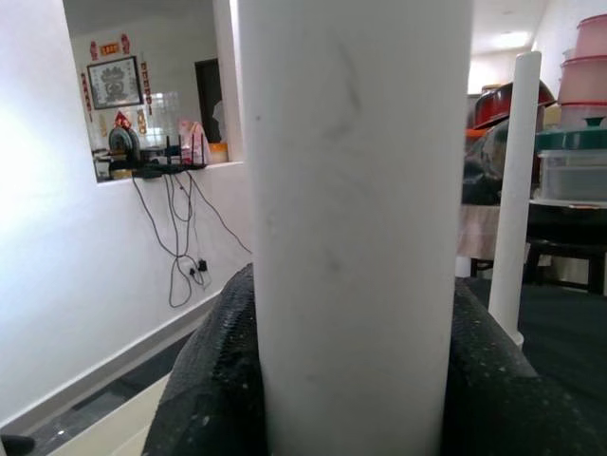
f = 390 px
dist the point at (x=330, y=252) to the point at (x=236, y=344) (cm)? No need to be exact.
2
Estimate depth: the point at (x=454, y=203). Give it in cm. No need to be exact.
6
Range to the leg at (x=355, y=237) (cm)? No need to be exact.
6
Checking: how far is the point at (x=292, y=84) from my camera right now (cm)? No need to be exact.
6
I'd like the distance from the camera to the point at (x=341, y=422). Give it in cm. No need to be exact.
6
